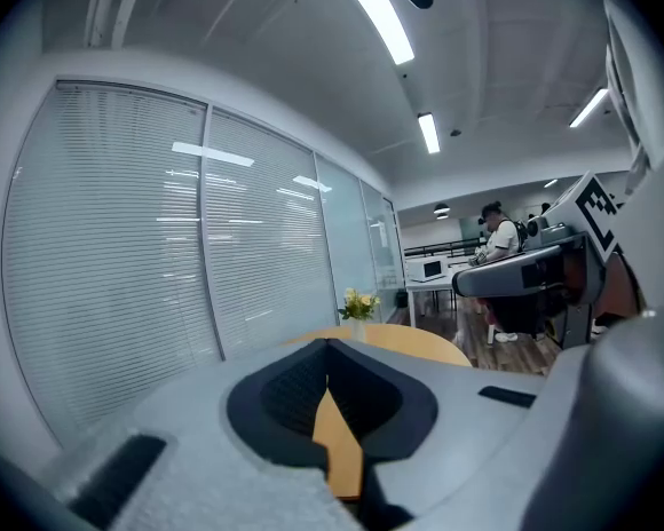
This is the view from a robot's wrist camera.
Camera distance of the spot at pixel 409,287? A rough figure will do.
6 feet
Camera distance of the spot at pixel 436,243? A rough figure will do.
17 feet
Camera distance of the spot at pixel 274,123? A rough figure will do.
4 feet
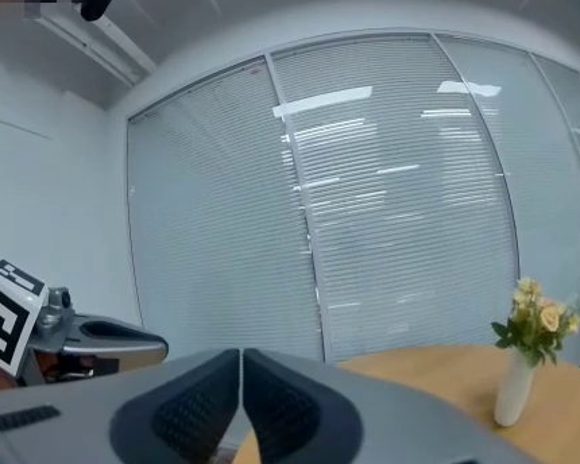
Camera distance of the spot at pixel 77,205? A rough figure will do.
3 feet
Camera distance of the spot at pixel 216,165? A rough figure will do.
3 feet
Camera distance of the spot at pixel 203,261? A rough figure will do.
3 feet
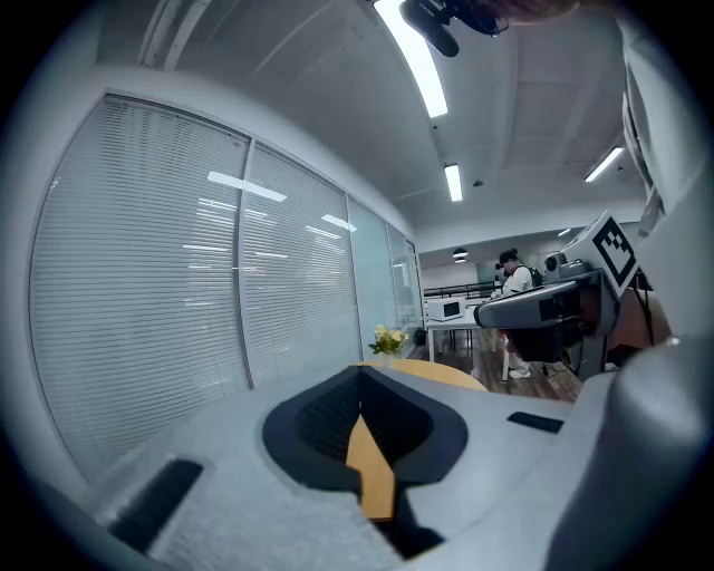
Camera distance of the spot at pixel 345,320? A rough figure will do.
5 feet
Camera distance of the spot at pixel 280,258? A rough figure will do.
3 feet
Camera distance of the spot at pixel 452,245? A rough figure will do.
12 feet
